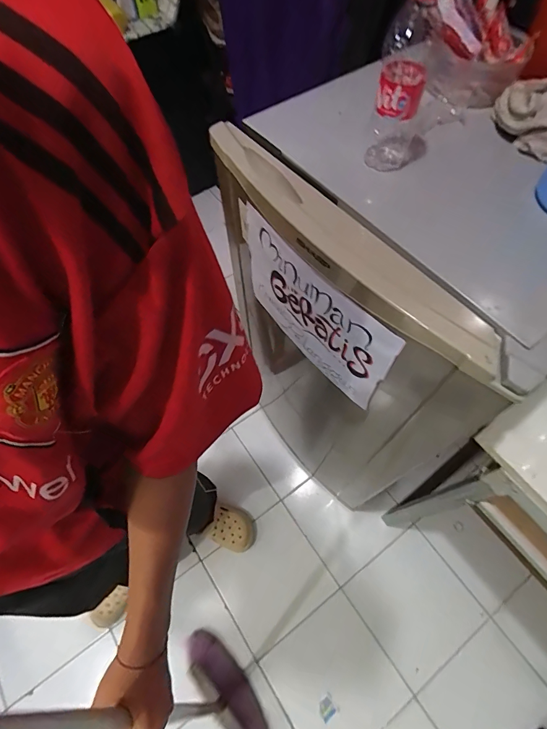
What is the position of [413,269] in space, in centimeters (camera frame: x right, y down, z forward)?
(15.2, -10.4, 39.9)

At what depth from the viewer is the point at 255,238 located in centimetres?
54.7

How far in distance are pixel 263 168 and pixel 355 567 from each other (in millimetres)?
1094

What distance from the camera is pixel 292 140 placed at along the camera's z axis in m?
0.653

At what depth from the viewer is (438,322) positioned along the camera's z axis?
364mm

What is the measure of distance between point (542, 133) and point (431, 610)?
1169mm

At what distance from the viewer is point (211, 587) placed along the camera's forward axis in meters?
1.076

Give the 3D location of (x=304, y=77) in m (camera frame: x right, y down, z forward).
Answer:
(0.094, -0.864, 1.098)

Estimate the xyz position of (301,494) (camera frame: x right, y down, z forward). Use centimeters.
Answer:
(8.9, 42.1, 118.6)

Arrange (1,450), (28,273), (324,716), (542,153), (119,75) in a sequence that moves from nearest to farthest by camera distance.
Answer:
(119,75) < (28,273) < (1,450) < (542,153) < (324,716)

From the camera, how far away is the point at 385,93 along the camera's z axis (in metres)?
0.408

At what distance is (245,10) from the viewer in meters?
1.160

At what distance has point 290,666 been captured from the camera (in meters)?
0.988

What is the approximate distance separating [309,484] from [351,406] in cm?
29.1

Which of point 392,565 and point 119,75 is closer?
point 119,75

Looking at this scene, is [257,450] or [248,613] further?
[257,450]

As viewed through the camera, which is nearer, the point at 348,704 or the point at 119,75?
the point at 119,75

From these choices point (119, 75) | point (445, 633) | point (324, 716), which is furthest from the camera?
point (445, 633)

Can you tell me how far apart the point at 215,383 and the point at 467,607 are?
1.202m

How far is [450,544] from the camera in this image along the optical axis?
3.637ft

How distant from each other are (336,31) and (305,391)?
0.997 metres

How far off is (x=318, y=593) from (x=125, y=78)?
1.231 metres

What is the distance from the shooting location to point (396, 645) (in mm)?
1011
